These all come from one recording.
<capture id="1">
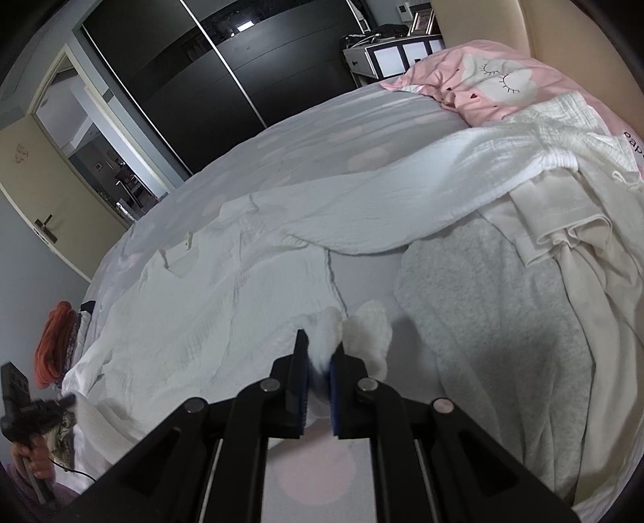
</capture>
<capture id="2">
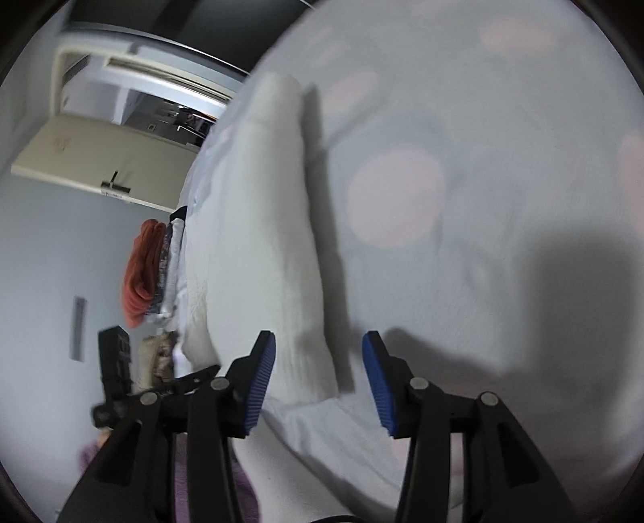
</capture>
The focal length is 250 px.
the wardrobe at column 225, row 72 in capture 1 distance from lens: 45.8 inches
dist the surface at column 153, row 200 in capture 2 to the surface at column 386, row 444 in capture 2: 76.7 inches
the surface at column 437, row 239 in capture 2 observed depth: 4.4 inches
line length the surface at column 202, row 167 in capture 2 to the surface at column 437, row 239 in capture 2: 30.2 inches
